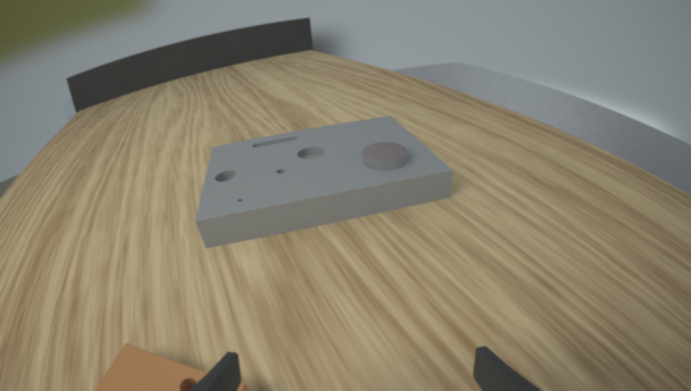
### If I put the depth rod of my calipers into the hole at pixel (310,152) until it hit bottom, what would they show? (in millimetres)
8

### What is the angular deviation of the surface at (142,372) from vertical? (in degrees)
90

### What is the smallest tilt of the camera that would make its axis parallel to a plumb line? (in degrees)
58

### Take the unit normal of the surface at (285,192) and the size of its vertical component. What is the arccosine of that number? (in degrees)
0

